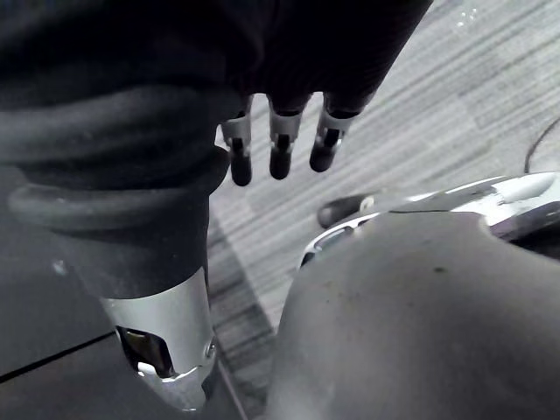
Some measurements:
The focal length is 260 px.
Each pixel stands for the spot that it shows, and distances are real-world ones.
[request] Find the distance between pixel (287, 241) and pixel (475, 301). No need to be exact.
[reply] ~48 centimetres
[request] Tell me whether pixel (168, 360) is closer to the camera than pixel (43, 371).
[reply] yes
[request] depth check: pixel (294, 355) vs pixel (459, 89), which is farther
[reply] pixel (459, 89)
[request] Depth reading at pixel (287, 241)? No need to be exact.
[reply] ~56 centimetres
